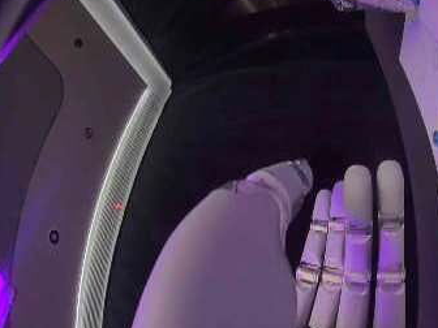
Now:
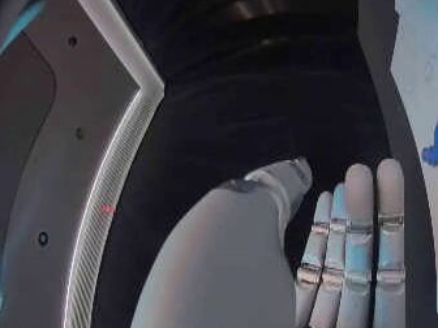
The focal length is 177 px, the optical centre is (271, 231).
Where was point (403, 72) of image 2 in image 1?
[411, 60]
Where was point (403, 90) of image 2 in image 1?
[412, 78]
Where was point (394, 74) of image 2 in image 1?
[403, 63]
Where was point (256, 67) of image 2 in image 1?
[263, 60]
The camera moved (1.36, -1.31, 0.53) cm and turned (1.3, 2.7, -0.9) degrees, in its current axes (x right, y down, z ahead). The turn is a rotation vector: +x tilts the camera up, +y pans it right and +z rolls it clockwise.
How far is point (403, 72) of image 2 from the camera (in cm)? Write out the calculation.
In image 1: (411, 60)
Lens distortion: too large to triangulate
Depth by eye ≈ 24.0 cm
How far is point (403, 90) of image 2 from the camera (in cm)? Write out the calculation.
In image 1: (412, 78)
Lens distortion: too large to triangulate
Depth by eye ≈ 25.3 cm
